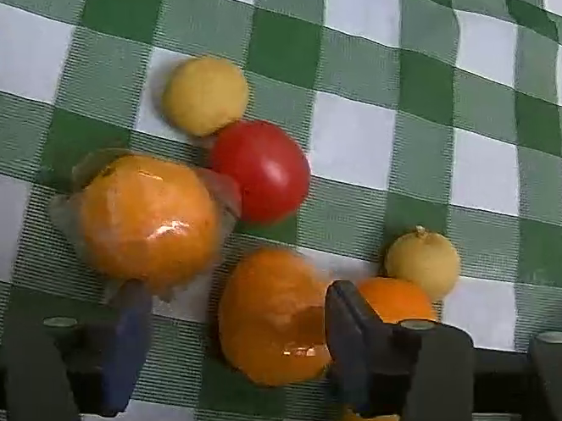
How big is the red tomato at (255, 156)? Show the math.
True span ≈ 3.3 cm
Endpoints: (235, 122), (289, 214)
Span in pixels = sqrt((289 - 235)^2 + (214 - 122)^2) = 107 px
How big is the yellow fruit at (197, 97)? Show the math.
True span ≈ 2.8 cm
Endpoints: (165, 115), (243, 73)
Span in pixels = sqrt((243 - 165)^2 + (115 - 73)^2) = 89 px
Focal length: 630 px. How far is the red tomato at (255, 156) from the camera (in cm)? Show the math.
Distance = focal length * true span / span in pixels = 630 * 3.3 / 107 = 19.4 cm
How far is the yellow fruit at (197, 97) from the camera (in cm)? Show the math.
Distance = focal length * true span / span in pixels = 630 * 2.8 / 89 = 19.8 cm
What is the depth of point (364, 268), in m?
0.215
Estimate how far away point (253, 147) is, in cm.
18.9
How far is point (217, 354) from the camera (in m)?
0.187
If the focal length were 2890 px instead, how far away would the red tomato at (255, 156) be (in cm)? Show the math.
Distance = focal length * true span / span in pixels = 2890 * 3.3 / 107 = 89.1 cm
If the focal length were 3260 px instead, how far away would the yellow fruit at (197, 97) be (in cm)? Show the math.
Distance = focal length * true span / span in pixels = 3260 * 2.8 / 89 = 102.6 cm
